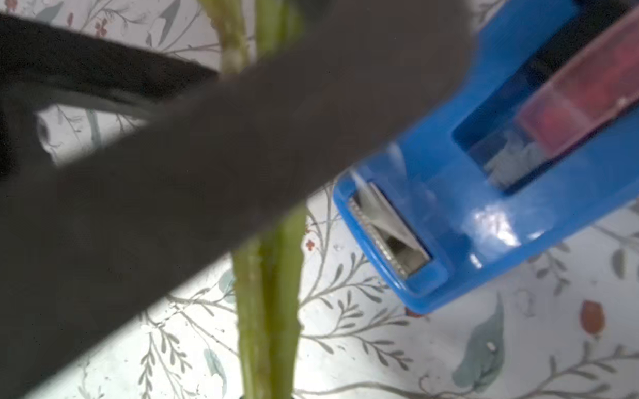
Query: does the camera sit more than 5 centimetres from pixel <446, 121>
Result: yes
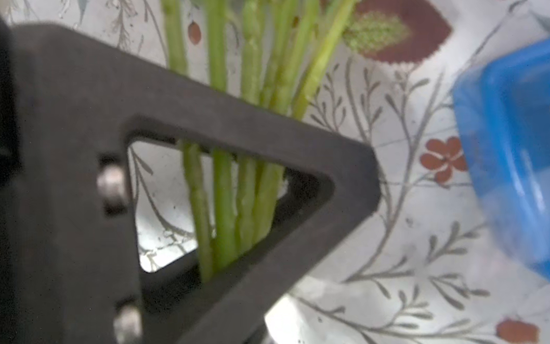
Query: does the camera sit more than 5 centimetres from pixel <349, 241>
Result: yes
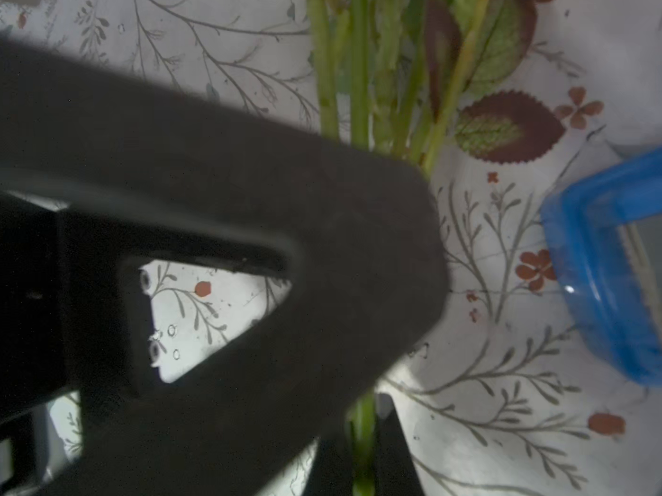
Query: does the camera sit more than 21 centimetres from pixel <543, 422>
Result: no
